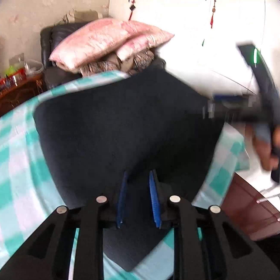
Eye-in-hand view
less depth (point (138, 86) vs the dark chair seen at (53, 43)): point (138, 86)
depth to point (115, 160): 164 mm
point (148, 114) z distance from camera: 211 mm
